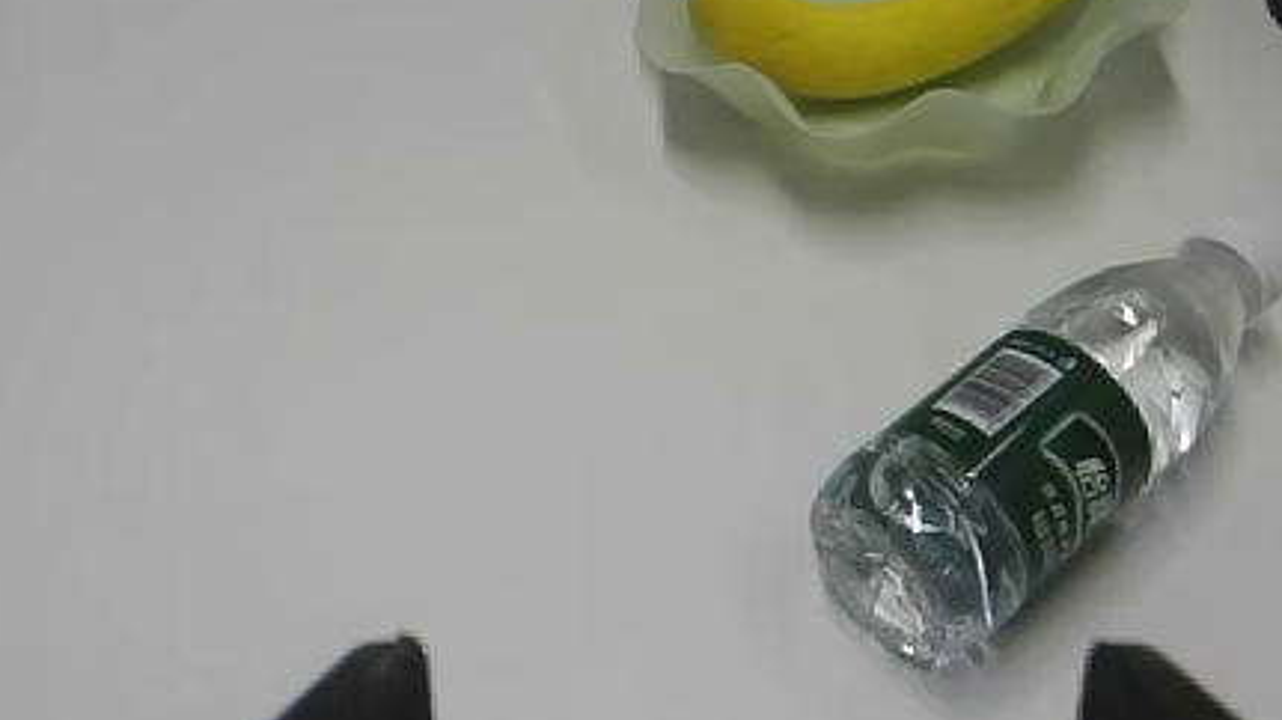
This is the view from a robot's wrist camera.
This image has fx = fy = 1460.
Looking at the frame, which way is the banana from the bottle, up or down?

up

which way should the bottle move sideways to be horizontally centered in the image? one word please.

left

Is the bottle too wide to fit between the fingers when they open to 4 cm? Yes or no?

yes

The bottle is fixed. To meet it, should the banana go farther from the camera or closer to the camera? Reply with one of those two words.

closer

